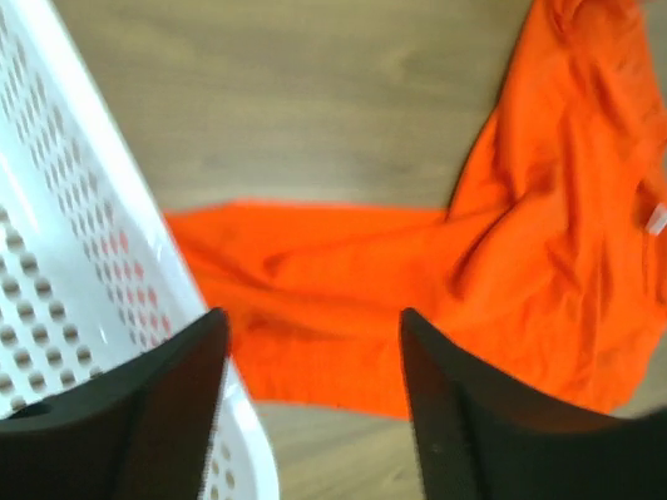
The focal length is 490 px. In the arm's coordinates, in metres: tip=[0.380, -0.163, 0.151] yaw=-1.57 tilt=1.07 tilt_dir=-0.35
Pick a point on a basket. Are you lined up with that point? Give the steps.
Basket: pixel (59, 278)
Where the gripper would land, going straight down: (313, 313)
Offset right in the image ≈ -0.062 m
Offset up in the image ≈ 0.015 m
Image right, in the arm's axes = (cos(yaw), sin(yaw)) = (cos(-1.57), sin(-1.57)) = (0.001, -1.000)
Image up, in the arm's axes = (-sin(yaw), cos(yaw)) = (1.000, 0.001)
Move = offset right * image right + offset up * image up = -0.062 * (0.001, -1.000) + 0.015 * (1.000, 0.001) = (0.015, 0.062) m
Goal = tip + move = (0.380, -0.163) + (0.015, 0.062) = (0.395, -0.101) m
Length of the move = sqrt(0.015^2 + 0.062^2) = 0.064 m
Lined up (within 0.02 m)? 0.064 >= 0.02, so no
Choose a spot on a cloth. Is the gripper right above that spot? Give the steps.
Cloth: pixel (542, 271)
Where the gripper would land, going straight down: (313, 313)
Offset right in the image ≈ 0.309 m
Offset up in the image ≈ 0.026 m
Image right, in the arm's axes = (cos(yaw), sin(yaw)) = (cos(-1.57), sin(-1.57)) = (0.001, -1.000)
Image up, in the arm's axes = (-sin(yaw), cos(yaw)) = (1.000, 0.001)
Move = offset right * image right + offset up * image up = 0.309 * (0.001, -1.000) + 0.026 * (1.000, 0.001) = (0.026, -0.309) m
Goal = tip + move = (0.380, -0.163) + (0.026, -0.309) = (0.406, -0.472) m
Length of the move = sqrt(0.026^2 + (-0.309)^2) = 0.310 m
Lined up (within 0.02 m)? 0.310 >= 0.02, so no
